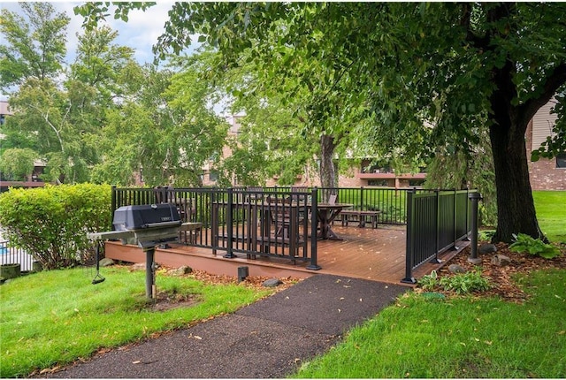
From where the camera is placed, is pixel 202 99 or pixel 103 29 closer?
pixel 202 99

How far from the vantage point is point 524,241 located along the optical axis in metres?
6.26

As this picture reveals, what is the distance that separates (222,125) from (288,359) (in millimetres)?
12600

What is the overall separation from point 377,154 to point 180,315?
27.2 ft

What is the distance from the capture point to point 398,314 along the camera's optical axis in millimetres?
3557

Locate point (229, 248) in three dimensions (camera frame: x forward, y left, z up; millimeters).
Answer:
(5969, 859, -945)

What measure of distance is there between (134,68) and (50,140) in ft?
23.7

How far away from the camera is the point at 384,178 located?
109ft

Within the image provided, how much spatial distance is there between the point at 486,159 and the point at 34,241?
1263cm

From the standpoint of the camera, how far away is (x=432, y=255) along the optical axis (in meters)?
5.48

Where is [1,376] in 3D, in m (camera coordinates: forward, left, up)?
(2.72, 2.06, -1.37)

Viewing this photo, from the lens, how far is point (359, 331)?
3.16m

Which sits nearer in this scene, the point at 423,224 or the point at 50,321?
the point at 50,321

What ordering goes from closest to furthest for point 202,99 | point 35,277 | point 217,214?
point 217,214 < point 35,277 < point 202,99

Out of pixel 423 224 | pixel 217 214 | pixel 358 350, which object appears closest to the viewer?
pixel 358 350

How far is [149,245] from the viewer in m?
4.28

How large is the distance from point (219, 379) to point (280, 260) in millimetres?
3337

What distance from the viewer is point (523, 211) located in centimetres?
695

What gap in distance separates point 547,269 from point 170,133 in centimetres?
1222

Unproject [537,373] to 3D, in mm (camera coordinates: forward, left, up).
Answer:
(2461, -1684, -1215)

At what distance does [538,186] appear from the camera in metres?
21.4

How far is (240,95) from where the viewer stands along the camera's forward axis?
17.4 feet
